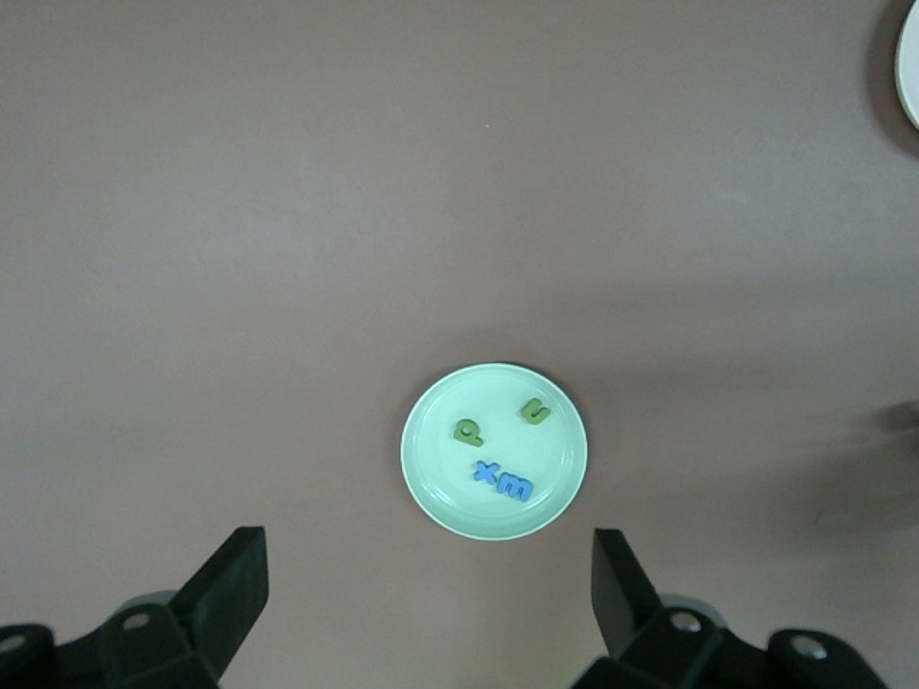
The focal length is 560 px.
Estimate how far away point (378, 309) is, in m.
0.598
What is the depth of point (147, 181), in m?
0.578
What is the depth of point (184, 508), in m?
0.641
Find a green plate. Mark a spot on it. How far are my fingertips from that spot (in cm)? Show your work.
Where the fingertips would meet: pixel (429, 560), depth ≈ 16.4 cm
Green plate: pixel (493, 438), depth ≈ 61.6 cm
Ahead = object depth - fingertip depth = 61.6 - 16.4 = 45.2 cm
Right of the fingertips ≈ 4.3 cm
Down from the fingertips ≈ 3.5 cm
Total distance = √(ahead² + right² + down²) = √(45.2² + 4.3² + 3.5²) = 45.5 cm
